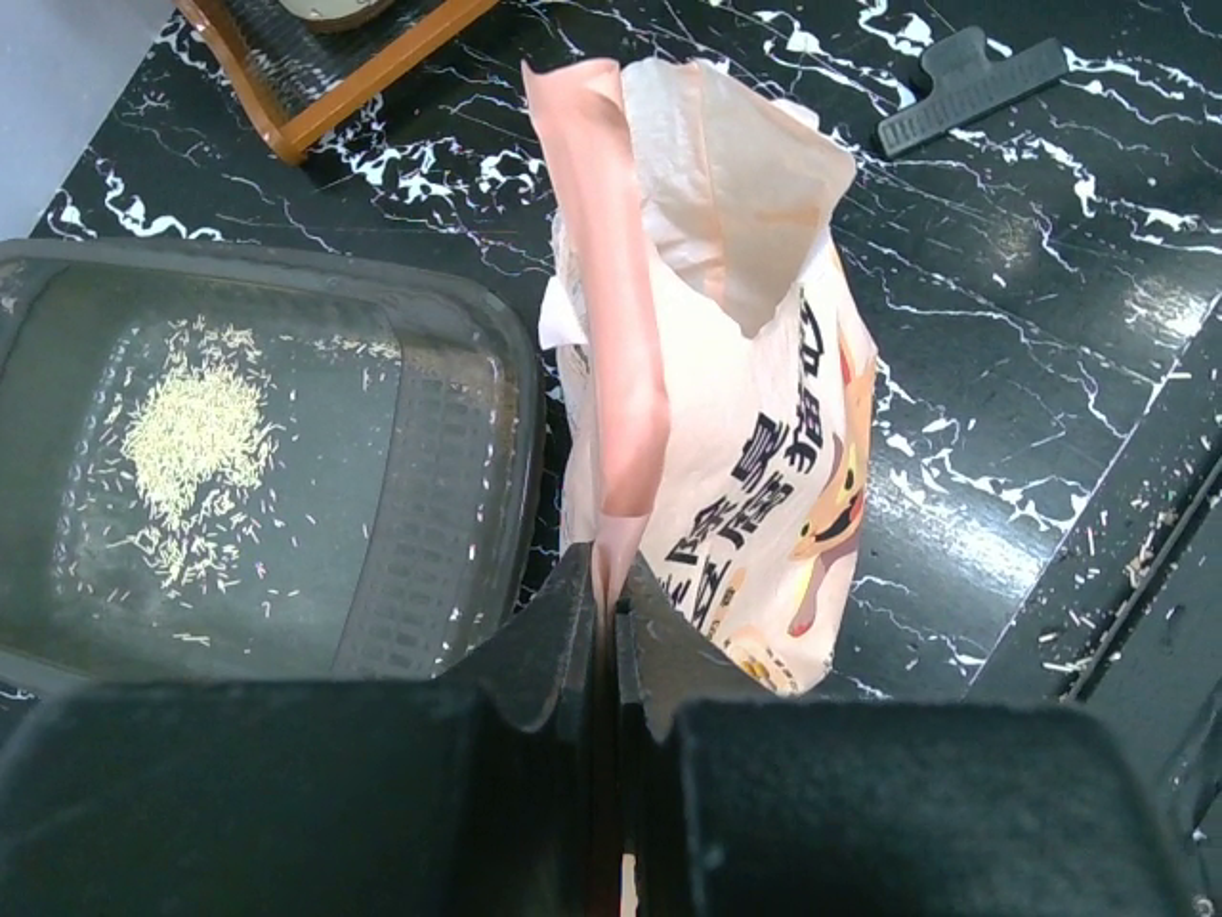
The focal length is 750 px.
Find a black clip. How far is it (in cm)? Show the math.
Position in the image: (969, 86)
Edges: (943, 38), (980, 118)
Span in pixels = sqrt((980 - 943)^2 + (118 - 38)^2) = 88 px
True span: about 4.6 cm
Depth = focal length * true span / span in pixels = 750 * 4.6 / 88 = 39.2 cm
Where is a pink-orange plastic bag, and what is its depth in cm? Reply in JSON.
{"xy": [707, 333], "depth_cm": 16.4}
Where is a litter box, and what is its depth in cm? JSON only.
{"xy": [270, 453], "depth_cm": 46.1}
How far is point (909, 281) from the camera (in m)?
0.395
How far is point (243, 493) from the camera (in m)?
0.461
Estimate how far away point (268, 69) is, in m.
0.521
